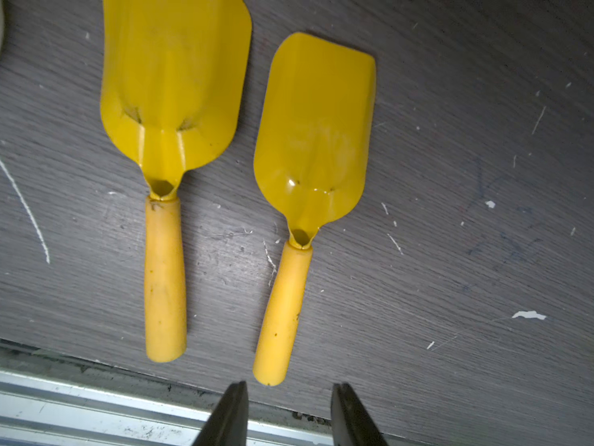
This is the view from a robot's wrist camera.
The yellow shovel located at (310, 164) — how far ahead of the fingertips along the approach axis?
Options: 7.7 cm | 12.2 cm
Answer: 7.7 cm
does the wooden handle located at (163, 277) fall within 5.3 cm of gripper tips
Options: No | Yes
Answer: No
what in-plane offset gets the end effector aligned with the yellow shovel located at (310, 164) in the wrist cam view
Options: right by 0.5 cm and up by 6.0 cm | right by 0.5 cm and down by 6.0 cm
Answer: right by 0.5 cm and up by 6.0 cm
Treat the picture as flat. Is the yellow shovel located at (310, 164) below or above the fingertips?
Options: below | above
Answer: above
